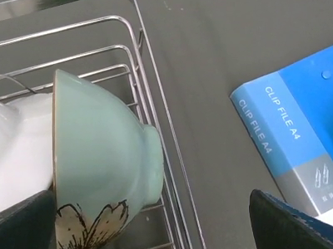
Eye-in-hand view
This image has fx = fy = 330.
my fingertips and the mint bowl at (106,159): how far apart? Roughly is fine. I estimate 3 cm.
